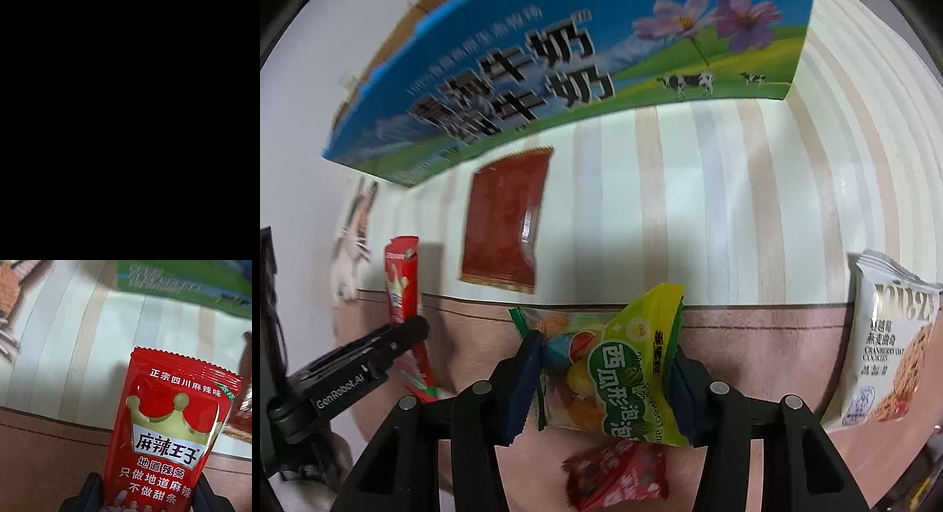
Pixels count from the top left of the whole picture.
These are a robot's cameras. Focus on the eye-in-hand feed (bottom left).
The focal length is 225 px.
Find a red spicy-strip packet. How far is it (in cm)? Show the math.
Pixel: (166, 462)
Edges: (108, 454), (199, 476)
Span in pixels = √((199 - 108)² + (476 - 454)²) = 94 px
Physical span ≈ 4.6 cm
Distance from the camera = focal length · physical span / span in pixels = 225 · 4.6 / 94 = 11.0 cm
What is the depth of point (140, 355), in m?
0.103
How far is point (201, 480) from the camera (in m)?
0.106
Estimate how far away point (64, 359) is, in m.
0.175
